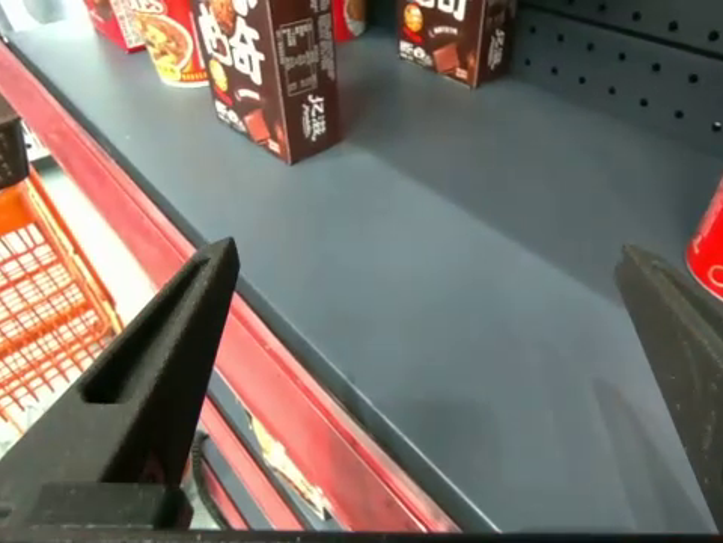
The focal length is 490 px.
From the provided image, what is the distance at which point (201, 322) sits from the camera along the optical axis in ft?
0.331

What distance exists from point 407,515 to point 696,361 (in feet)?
0.464

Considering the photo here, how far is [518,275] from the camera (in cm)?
26.4

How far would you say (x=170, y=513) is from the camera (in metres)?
0.064

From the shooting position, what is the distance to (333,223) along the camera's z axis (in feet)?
0.983

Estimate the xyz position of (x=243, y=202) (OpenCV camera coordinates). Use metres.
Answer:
(-0.074, -0.044, 0.317)

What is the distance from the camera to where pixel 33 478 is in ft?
0.219

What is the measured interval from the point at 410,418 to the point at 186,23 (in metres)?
0.349

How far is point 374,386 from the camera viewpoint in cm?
22.2

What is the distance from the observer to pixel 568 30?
0.380 m

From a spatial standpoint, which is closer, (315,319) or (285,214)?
(315,319)

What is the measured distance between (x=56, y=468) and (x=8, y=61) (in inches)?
21.79

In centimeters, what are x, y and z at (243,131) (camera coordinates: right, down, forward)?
(-8.6, -10.3, 36.7)

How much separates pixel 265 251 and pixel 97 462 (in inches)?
8.75

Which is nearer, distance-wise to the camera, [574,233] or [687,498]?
[687,498]

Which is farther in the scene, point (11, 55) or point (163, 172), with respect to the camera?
point (11, 55)

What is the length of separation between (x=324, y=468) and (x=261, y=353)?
0.214 ft

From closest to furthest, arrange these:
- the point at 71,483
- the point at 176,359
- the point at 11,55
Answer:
1. the point at 71,483
2. the point at 176,359
3. the point at 11,55

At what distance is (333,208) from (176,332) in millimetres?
224

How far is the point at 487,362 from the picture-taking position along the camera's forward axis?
22.8 cm

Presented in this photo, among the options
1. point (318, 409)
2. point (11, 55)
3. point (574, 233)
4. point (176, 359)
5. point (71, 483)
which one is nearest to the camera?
point (71, 483)

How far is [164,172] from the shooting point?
0.344m

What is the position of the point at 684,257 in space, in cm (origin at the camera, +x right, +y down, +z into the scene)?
(18.3, -0.8, 26.6)
